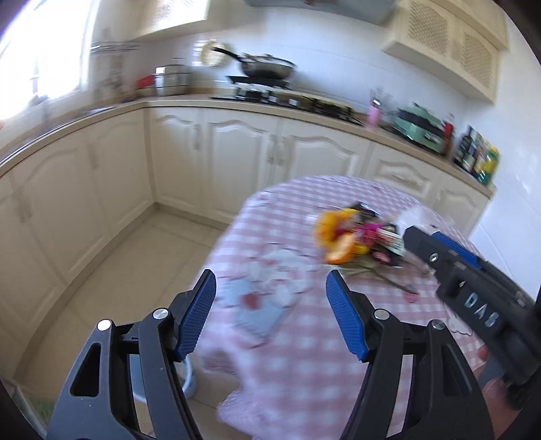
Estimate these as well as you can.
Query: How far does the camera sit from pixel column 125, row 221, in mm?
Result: 1075 mm
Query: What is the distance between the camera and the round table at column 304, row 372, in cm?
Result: 14.1 cm
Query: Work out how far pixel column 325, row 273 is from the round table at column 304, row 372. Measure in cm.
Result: 12.1 cm
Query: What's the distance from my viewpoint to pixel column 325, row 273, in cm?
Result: 23.6 cm
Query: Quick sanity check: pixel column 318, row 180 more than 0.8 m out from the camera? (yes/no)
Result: No
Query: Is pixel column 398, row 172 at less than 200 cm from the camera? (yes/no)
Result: Yes
